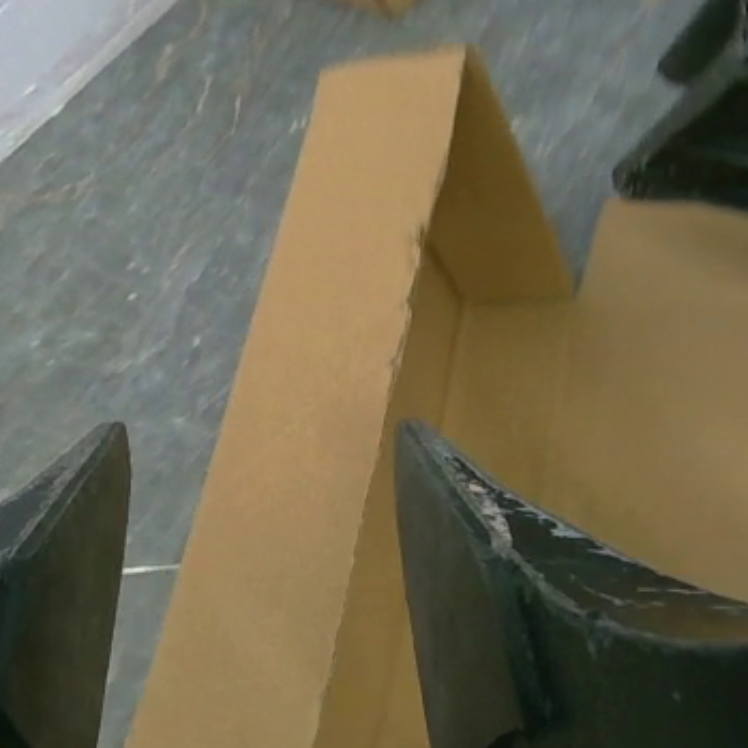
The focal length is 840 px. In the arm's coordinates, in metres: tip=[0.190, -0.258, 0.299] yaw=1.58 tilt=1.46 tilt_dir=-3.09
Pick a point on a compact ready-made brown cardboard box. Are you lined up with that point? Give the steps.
Compact ready-made brown cardboard box: pixel (719, 408)
Spot straight below the gripper: (489, 692)
Error right in the picture ≈ 0.124 m
Error up in the picture ≈ 0.111 m
Picture right, in the arm's axes = (cos(yaw), sin(yaw)) = (cos(1.58), sin(1.58)) = (-0.009, 1.000)
Picture up, in the arm's axes = (-sin(yaw), cos(yaw)) = (-1.000, -0.009)
Move = error right × picture right + error up × picture up = 0.124 × (-0.009, 1.000) + 0.111 × (-1.000, -0.009) = (-0.112, 0.123) m
Target = tip + move = (0.190, -0.258) + (-0.112, 0.123) = (0.078, -0.135) m
Distance to move = √((-0.112)² + 0.123²) = 0.166 m
Lined up (within 0.02 m)? 0.166 ≥ 0.02, so no
